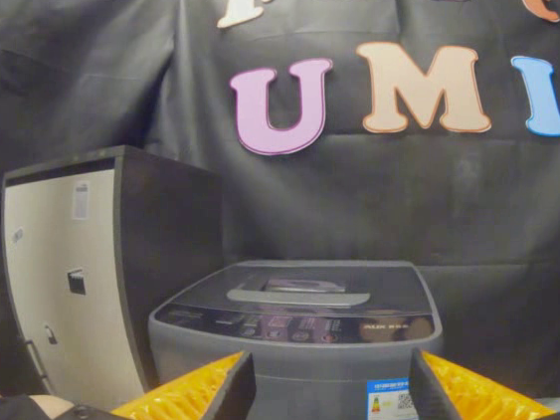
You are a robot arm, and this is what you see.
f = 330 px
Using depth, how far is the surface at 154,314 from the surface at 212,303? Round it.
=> 9 centimeters
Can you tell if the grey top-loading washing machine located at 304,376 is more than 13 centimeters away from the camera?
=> yep
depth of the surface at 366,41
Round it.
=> 75 centimeters
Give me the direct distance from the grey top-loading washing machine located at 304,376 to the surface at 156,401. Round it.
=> 24 centimeters
